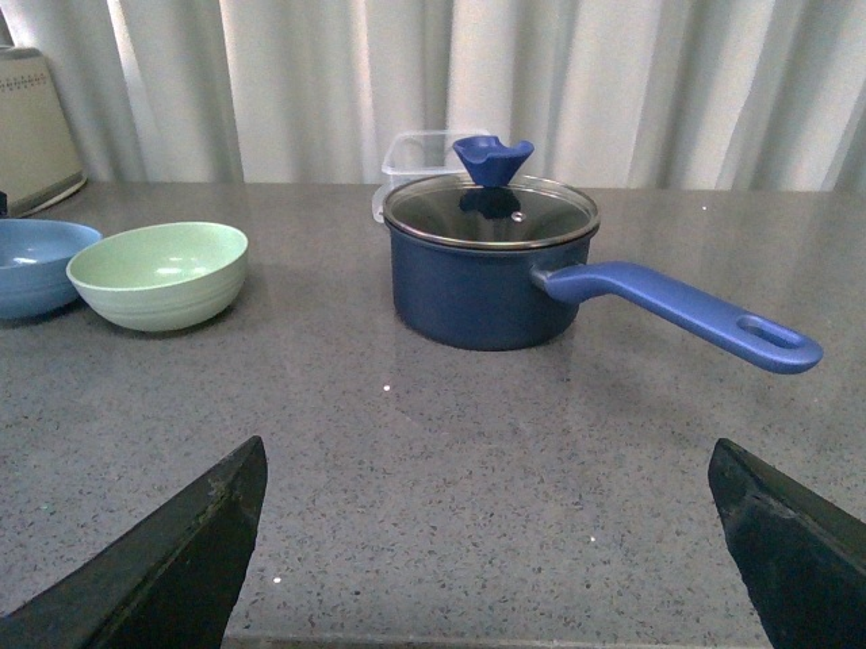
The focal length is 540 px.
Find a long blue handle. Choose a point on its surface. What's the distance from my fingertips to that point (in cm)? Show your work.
Where the fingertips would meet: pixel (476, 452), depth ≈ 10.0 cm
Long blue handle: pixel (755, 338), depth ≈ 25.1 cm
Ahead = object depth - fingertip depth = 25.1 - 10.0 = 15.1 cm
Right of the fingertips ≈ 14.3 cm
Down from the fingertips ≈ -1.9 cm
Straight-line distance = √(ahead² + right² + down²) = √(15.1² + 14.3² + (-1.9)²) = 20.9 cm
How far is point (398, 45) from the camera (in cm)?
71.0
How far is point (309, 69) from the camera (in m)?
0.75
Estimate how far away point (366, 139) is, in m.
0.78
